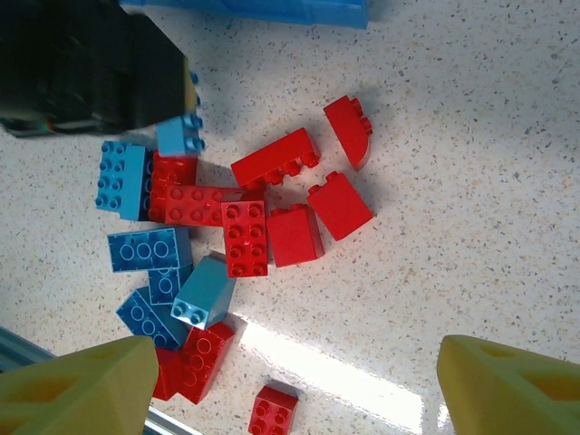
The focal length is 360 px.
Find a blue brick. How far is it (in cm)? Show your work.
Position in the image: (202, 301)
Edges: (191, 324), (223, 262)
Apparent size = √((223 − 191)² + (324 − 262)²) = 70 px
Real size ≈ 5.6 cm
Depth = focal length × real size / apparent size = 360 × 5.6 / 70 = 28.8 cm
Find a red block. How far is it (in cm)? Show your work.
Position in the image: (335, 201)
Edges: (324, 184), (355, 229)
Apparent size = √((355 − 324)² + (229 − 184)²) = 55 px
Real size ≈ 3.8 cm
Depth = focal length × real size / apparent size = 360 × 3.8 / 55 = 24.9 cm
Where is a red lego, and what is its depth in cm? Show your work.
Position in the image: (293, 230)
Edges: (287, 211), (300, 262)
Apparent size = √((300 − 287)² + (262 − 211)²) = 53 px
Real size ≈ 3.8 cm
Depth = focal length × real size / apparent size = 360 × 3.8 / 53 = 25.8 cm
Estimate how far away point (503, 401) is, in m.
0.066
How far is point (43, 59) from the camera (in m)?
0.147
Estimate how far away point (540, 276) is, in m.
0.244
